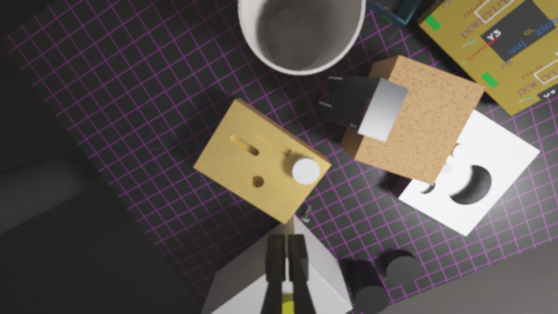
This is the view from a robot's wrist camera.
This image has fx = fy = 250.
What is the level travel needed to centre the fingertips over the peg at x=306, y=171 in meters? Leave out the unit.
0.021

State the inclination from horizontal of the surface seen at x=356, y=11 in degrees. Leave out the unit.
86

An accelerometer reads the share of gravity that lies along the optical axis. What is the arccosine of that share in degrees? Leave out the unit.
15

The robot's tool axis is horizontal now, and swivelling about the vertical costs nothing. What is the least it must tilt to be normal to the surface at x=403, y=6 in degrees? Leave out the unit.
90

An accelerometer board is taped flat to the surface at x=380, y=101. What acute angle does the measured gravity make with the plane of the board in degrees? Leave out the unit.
76

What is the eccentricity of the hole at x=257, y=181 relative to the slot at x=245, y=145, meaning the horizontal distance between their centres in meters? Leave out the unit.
0.042

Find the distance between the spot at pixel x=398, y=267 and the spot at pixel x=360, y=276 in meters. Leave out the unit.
0.055

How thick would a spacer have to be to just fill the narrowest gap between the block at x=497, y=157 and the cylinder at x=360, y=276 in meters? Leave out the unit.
0.097

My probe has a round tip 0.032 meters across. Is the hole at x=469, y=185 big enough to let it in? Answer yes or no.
yes

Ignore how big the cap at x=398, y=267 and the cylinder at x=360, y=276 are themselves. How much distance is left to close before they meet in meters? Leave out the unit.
0.010

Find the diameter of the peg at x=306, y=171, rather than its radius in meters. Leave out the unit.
0.028

